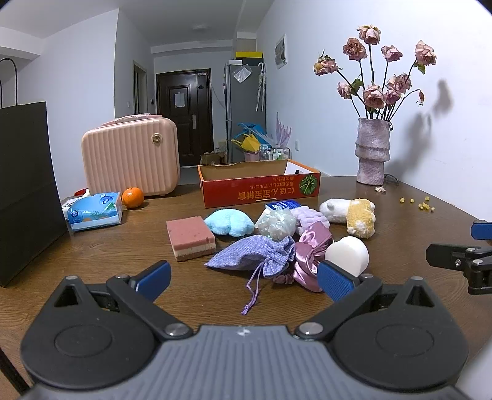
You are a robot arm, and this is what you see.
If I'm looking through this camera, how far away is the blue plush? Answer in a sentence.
The blue plush sits 42.1 cm from the camera.
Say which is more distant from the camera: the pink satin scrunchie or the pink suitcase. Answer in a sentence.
Of the pink satin scrunchie and the pink suitcase, the camera is farther from the pink suitcase.
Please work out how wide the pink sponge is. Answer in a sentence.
The real width of the pink sponge is roughly 7.1 cm.
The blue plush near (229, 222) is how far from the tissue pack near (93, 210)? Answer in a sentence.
Going straight from the tissue pack to the blue plush covers 32.9 cm.
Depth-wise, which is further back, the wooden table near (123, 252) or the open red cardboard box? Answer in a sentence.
As for the wooden table and the open red cardboard box, the farther away is the open red cardboard box.
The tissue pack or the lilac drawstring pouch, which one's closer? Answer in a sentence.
Of the lilac drawstring pouch and the tissue pack, the one in front from the camera's view is the lilac drawstring pouch.
